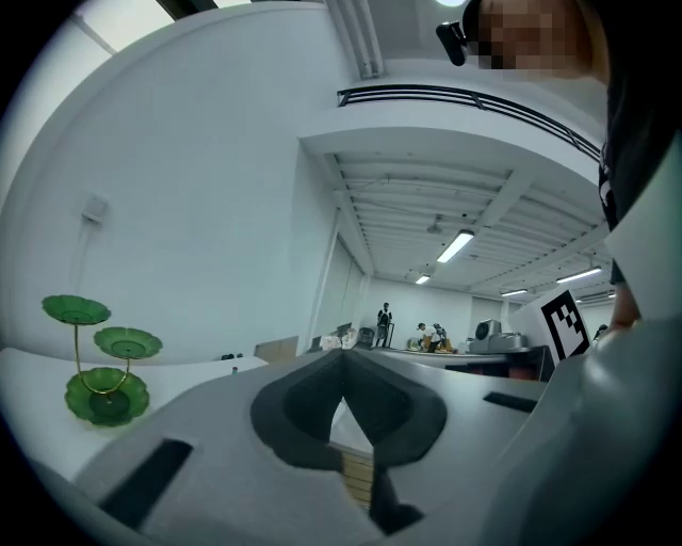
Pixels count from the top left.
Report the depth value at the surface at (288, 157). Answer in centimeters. 108.0 cm
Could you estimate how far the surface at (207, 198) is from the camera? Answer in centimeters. 61.6 cm
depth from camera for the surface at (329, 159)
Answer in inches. 57.4 in
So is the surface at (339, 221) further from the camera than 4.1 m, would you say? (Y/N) N
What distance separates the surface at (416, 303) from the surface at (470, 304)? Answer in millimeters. 1799 mm
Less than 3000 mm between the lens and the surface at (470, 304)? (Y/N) N
